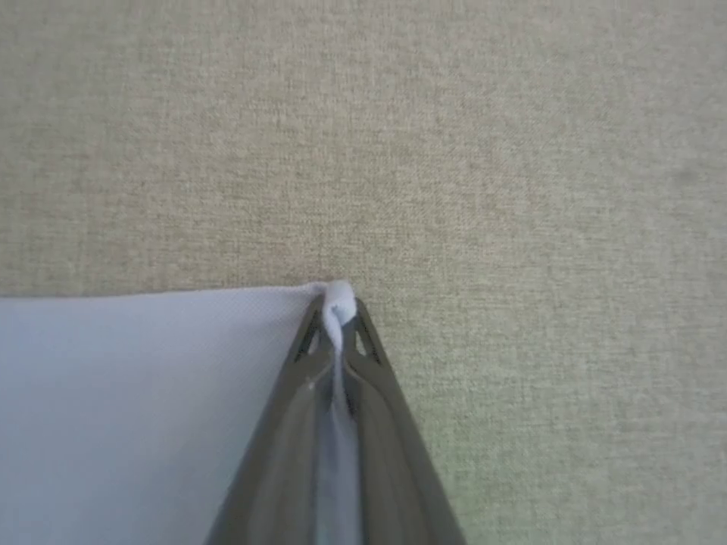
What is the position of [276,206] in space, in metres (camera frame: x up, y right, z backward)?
(0.019, -0.024, -0.104)

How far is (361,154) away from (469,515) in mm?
104

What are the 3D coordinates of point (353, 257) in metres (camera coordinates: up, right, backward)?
(0.004, -0.003, -0.106)

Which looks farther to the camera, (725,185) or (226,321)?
(725,185)

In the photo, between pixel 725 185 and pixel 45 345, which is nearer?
pixel 45 345

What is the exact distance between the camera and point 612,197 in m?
0.124

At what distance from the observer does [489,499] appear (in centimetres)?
10.5

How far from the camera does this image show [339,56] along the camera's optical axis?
115 mm

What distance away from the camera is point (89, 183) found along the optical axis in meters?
0.095

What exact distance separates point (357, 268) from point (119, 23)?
10.4 centimetres

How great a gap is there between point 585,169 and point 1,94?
17.7 cm

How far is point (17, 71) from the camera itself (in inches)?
3.77

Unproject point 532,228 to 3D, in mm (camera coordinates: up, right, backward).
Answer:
(13, 50, -117)

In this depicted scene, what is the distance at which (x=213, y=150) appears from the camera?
103 millimetres

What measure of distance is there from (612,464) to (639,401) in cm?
2.0

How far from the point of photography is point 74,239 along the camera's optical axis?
92 millimetres

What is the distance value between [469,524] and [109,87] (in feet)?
0.521

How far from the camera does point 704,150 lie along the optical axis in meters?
0.134

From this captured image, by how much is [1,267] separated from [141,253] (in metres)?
0.037

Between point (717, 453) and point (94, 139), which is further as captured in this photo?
point (717, 453)

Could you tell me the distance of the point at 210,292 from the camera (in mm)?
97
